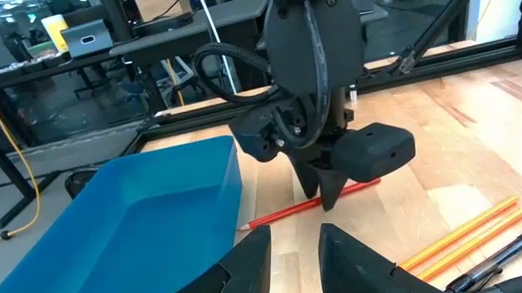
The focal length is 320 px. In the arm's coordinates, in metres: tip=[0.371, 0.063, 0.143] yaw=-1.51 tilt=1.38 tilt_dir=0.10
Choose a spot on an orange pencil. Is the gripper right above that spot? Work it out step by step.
Orange pencil: at (517, 214)
Going straight down, the gripper lands: below the picture
Offset right in the picture ≈ 0.180 m
Offset up in the picture ≈ 0.139 m
Picture right, in the arm's axes = (cos(yaw), sin(yaw)) = (cos(-1.51), sin(-1.51)) = (0.061, -0.998)
Picture up, in the arm's axes = (-sin(yaw), cos(yaw)) = (0.998, 0.061)
Move = offset right × picture right + offset up × picture up = 0.180 × (0.061, -0.998) + 0.139 × (0.998, 0.061) = (0.150, -0.171) m
Target = tip + move = (0.371, 0.063) + (0.150, -0.171) = (0.521, -0.108) m
Length of the move = √(0.150² + (-0.171)²) = 0.227 m
Lined up (within 0.02 m)? 0.227 ≥ 0.02, so no
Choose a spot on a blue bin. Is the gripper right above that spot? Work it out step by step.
Blue bin: at (140, 233)
Going straight down, the gripper lands: below the picture
Offset right in the picture ≈ -0.204 m
Offset up in the picture ≈ 0.222 m
Picture right, in the arm's axes = (cos(yaw), sin(yaw)) = (cos(-1.51), sin(-1.51)) = (0.061, -0.998)
Picture up, in the arm's axes = (-sin(yaw), cos(yaw)) = (0.998, 0.061)
Move = offset right × picture right + offset up × picture up = -0.204 × (0.061, -0.998) + 0.222 × (0.998, 0.061) = (0.209, 0.217) m
Target = tip + move = (0.371, 0.063) + (0.209, 0.217) = (0.580, 0.280) m
Length of the move = √(0.209² + 0.217²) = 0.301 m
Lined up (within 0.02 m)? 0.301 ≥ 0.02, so no
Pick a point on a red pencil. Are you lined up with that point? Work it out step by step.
Red pencil: at (314, 202)
Going straight down, the gripper lands: below the picture
Offset right in the picture ≈ 0.010 m
Offset up in the picture ≈ 0.214 m
Picture right, in the arm's axes = (cos(yaw), sin(yaw)) = (cos(-1.51), sin(-1.51)) = (0.061, -0.998)
Picture up, in the arm's axes = (-sin(yaw), cos(yaw)) = (0.998, 0.061)
Move = offset right × picture right + offset up × picture up = 0.010 × (0.061, -0.998) + 0.214 × (0.998, 0.061) = (0.214, 0.003) m
Target = tip + move = (0.371, 0.063) + (0.214, 0.003) = (0.585, 0.066) m
Length of the move = √(0.214² + 0.003²) = 0.214 m
Lined up (within 0.02 m)? 0.214 ≥ 0.02, so no
